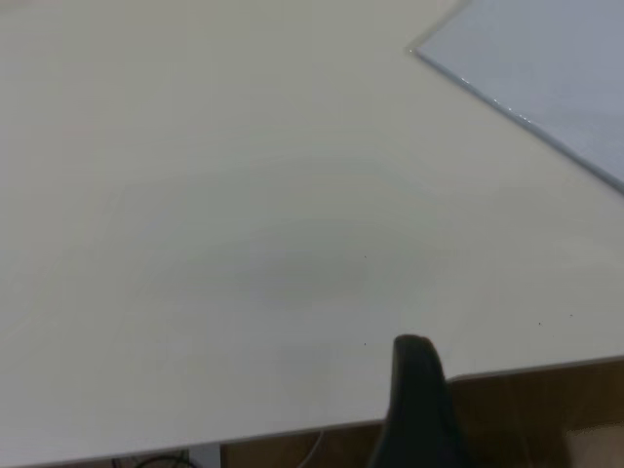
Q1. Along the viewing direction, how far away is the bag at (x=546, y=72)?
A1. 23 inches

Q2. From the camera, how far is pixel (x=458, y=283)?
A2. 20 inches

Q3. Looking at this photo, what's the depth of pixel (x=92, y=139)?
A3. 22 inches

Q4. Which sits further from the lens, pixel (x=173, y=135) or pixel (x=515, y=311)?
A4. pixel (x=173, y=135)

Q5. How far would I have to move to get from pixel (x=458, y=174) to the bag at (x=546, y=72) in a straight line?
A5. 6 inches

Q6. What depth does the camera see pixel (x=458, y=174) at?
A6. 21 inches

